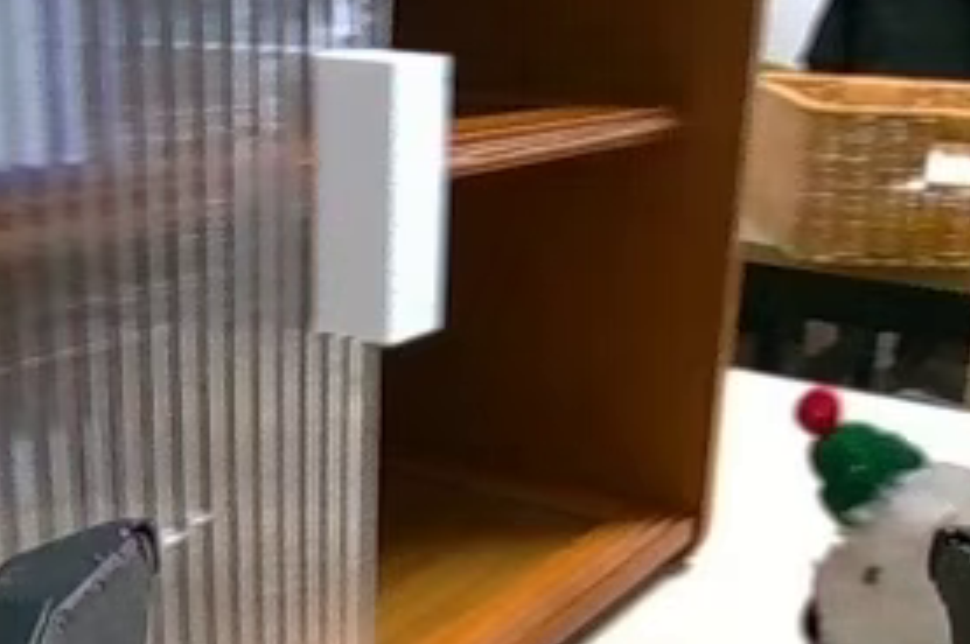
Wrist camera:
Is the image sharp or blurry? Blurry
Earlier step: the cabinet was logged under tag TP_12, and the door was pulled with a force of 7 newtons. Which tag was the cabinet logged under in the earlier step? The cabinet was logged under tag TP_12.
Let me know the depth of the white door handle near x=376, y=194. 28.7 cm
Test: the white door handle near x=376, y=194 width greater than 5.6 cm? no
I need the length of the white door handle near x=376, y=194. 6.1 cm
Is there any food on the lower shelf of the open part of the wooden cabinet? No, it looks empty
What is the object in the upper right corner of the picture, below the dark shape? A woven basket
